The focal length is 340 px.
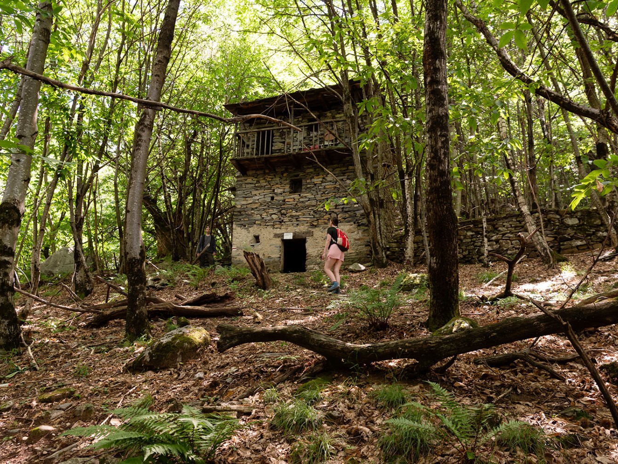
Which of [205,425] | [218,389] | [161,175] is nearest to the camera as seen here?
[205,425]

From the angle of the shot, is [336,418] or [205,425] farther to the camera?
[336,418]

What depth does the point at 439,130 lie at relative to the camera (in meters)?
3.71

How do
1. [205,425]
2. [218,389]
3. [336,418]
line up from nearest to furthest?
1. [205,425]
2. [336,418]
3. [218,389]

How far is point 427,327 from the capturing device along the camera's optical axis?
13.1 ft

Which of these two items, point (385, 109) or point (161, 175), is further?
point (161, 175)

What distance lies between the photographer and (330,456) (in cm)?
222

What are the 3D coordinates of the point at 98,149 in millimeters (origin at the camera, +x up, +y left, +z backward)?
(2533, 6488, -10914)

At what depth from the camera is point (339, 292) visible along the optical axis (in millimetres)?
7735

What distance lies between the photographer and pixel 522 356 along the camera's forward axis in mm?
3018

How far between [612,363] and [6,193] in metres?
7.32

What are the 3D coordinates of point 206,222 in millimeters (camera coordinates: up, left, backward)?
(455, 5106, -17470)

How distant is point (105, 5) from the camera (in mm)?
8073

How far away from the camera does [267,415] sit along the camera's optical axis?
2751 mm

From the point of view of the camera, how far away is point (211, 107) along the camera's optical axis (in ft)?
50.2

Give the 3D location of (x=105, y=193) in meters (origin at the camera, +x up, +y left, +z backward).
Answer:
(1.92, 10.15, -17.69)

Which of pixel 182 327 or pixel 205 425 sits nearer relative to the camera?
pixel 205 425

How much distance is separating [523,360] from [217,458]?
2.67 m

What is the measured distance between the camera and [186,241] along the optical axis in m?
16.4

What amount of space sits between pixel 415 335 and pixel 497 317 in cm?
133

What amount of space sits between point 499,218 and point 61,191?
1434cm

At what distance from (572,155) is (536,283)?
847cm

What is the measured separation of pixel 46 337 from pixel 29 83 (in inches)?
157
